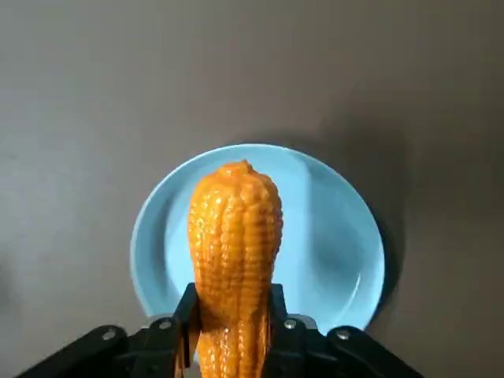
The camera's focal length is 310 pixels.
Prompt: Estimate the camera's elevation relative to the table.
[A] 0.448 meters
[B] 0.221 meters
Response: B

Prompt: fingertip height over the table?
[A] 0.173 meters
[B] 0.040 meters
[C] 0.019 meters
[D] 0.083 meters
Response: D

